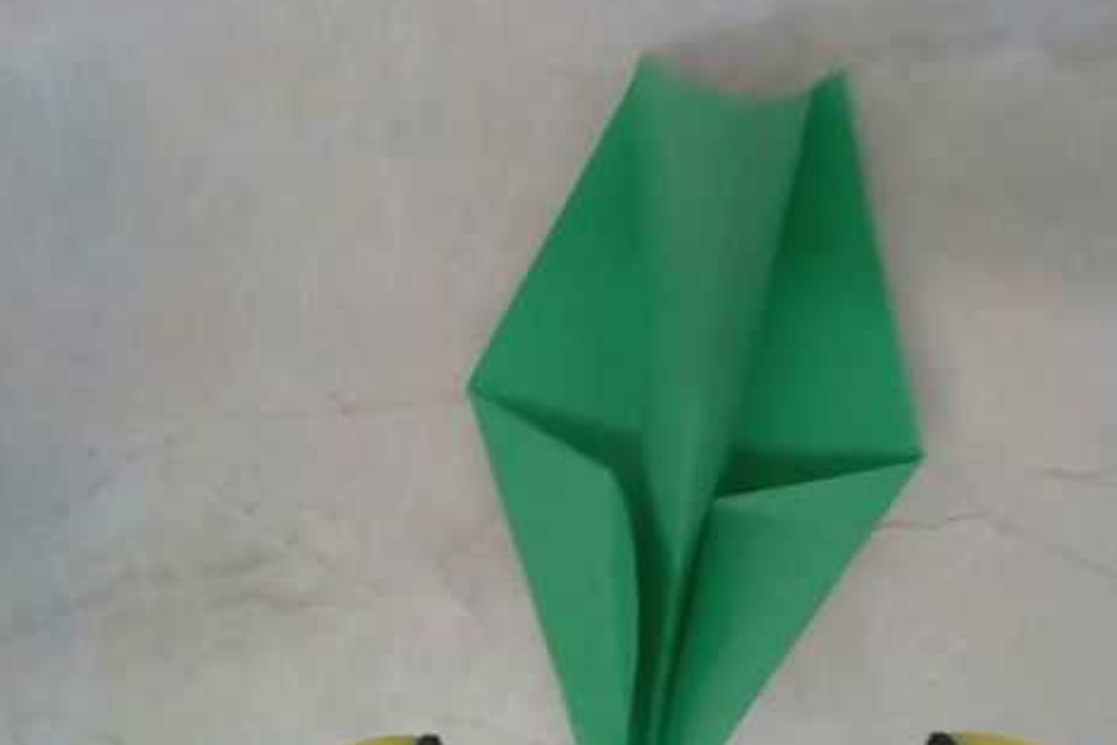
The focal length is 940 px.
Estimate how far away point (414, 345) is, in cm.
25.2
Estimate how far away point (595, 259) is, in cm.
24.7
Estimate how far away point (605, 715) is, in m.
0.230
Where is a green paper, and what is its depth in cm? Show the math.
Position in the image: (688, 388)
Edge pixels: (627, 88), (753, 701)
Span in the image = sqrt((753 - 627)^2 + (701 - 88)^2) = 626 px
Real span ≈ 16.3 cm
Depth = focal length * real span / span in the image = 940 * 16.3 / 626 = 24.5 cm
